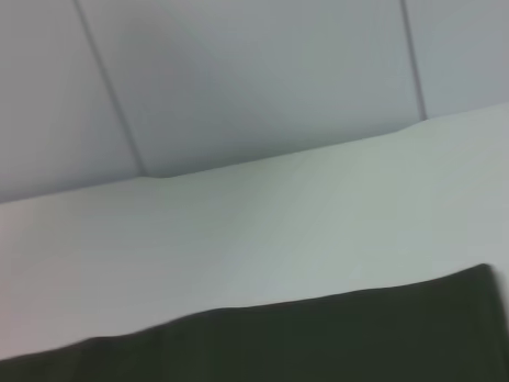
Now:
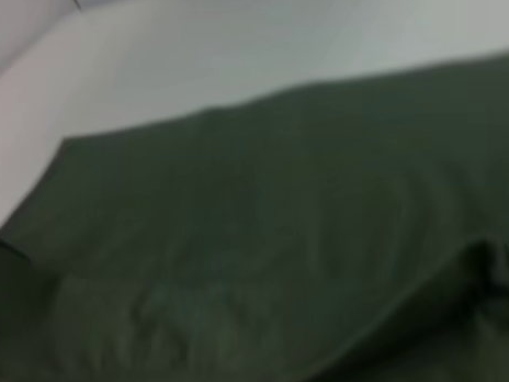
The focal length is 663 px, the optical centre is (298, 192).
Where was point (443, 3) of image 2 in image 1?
[348, 226]
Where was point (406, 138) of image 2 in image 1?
[335, 381]
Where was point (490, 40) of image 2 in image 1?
[405, 267]
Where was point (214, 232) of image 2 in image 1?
out of view
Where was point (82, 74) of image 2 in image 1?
out of view
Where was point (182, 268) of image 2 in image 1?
out of view
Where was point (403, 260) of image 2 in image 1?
out of view
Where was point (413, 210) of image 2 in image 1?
out of view
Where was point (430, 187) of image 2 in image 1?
out of view
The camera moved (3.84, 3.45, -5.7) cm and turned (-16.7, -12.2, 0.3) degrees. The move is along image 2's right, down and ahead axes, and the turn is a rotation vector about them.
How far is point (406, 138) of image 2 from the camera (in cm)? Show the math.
Same point in image 1: (335, 381)
Lens distortion: small
With the camera's turn undone = (335, 381) rotated by (16.7, 12.2, -0.3) degrees = (478, 185)
Parallax in x = 478 - 406 = 72 px
Pixels from centre = 478 - 298 = 180 px
Depth = (focal length * move right - pixels from centre * move ahead) / parallax = (663 * 3.84 - 180 * (-5.7)) / 72 = (2545.92 - (-1026)) / 72 = 3571.92 / 72 = 49.6 cm
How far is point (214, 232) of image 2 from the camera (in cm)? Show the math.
Same point in image 1: out of view, so can't triangulate
Depth by eye: about 49.4 cm
